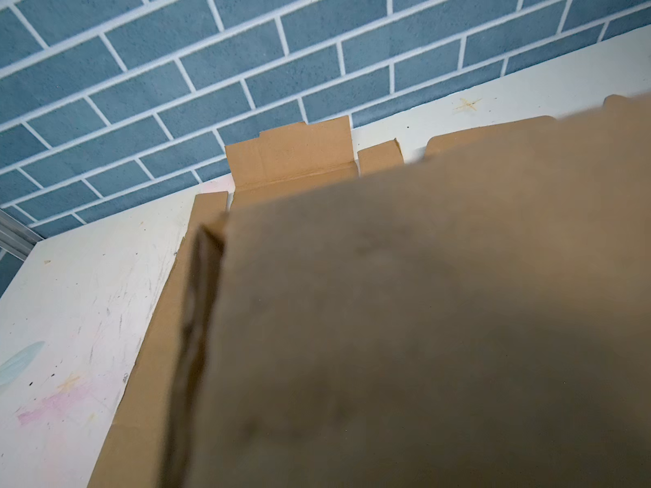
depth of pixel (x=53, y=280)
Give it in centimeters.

34.6 cm.

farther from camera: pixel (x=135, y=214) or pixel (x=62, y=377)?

I'd go with pixel (x=135, y=214).

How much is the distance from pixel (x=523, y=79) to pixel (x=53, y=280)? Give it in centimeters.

That's roughly 64.4 cm.

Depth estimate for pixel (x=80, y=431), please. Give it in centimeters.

Roughly 20.7 cm from the viewpoint.

